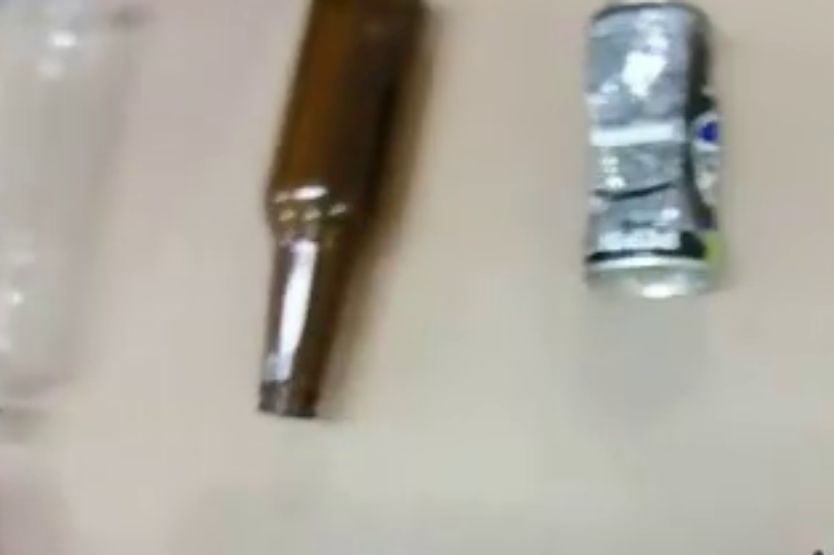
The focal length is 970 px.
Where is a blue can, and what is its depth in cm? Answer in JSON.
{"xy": [652, 150], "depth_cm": 34.8}
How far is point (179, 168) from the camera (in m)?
0.453
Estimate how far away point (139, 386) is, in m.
0.442
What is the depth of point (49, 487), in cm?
45.0
